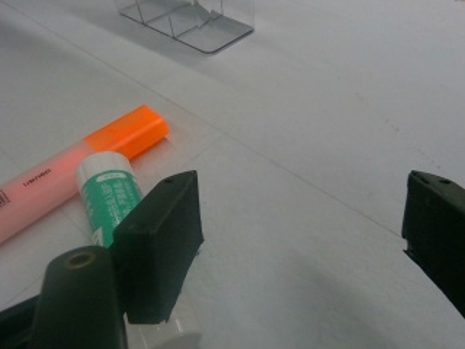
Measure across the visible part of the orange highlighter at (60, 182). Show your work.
Real span ≈ 2.2 cm
Edge pixels: (47, 162), (70, 198)
Apparent span = sqrt((70 - 47)^2 + (198 - 162)^2) = 43 px
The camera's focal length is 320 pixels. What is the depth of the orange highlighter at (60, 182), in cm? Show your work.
Distance from the camera = focal length * real span / apparent span = 320 * 2.2 / 43 = 16.4 cm
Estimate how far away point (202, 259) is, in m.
0.14
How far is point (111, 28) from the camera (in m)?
0.28
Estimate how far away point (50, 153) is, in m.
0.18
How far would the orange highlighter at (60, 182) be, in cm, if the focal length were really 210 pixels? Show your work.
Distance from the camera = focal length * real span / apparent span = 210 * 2.2 / 43 = 10.7 cm
